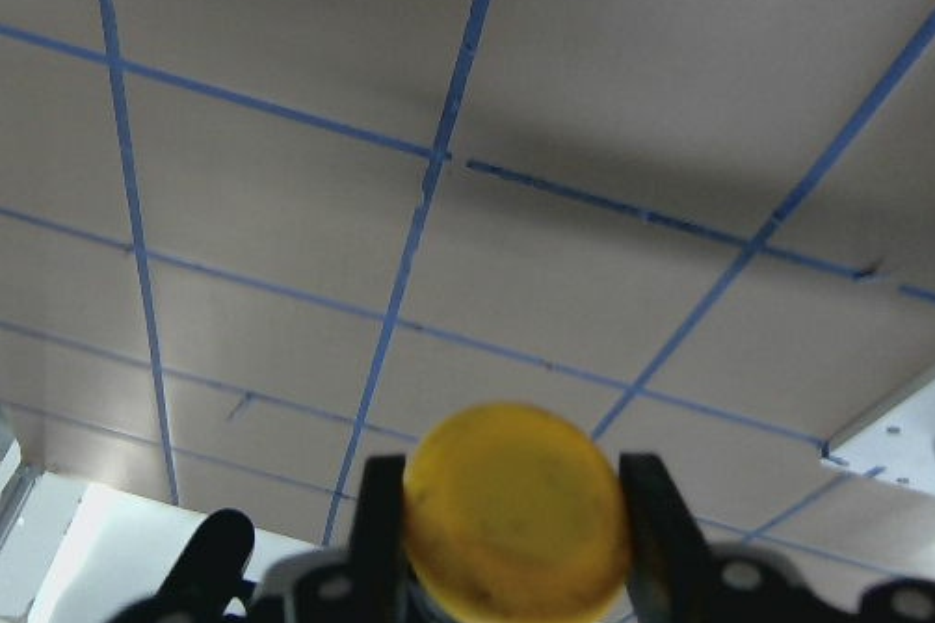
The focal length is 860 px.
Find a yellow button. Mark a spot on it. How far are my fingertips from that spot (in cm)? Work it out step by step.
Where the fingertips would meet: at (511, 506), depth ≈ 16.0 cm
Yellow button: at (515, 530), depth ≈ 13.3 cm
Ahead = object depth - fingertip depth = 13.3 - 16.0 = -2.7 cm
Right of the fingertips ≈ -0.1 cm
Down from the fingertips ≈ -0.6 cm
Distance = sqrt(ahead^2 + right^2 + down^2) = sqrt((-2.7)^2 + (-0.1)^2 + (-0.6)^2) = 2.8 cm
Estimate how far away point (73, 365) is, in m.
1.027
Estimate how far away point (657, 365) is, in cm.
77.9
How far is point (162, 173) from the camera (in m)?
0.706
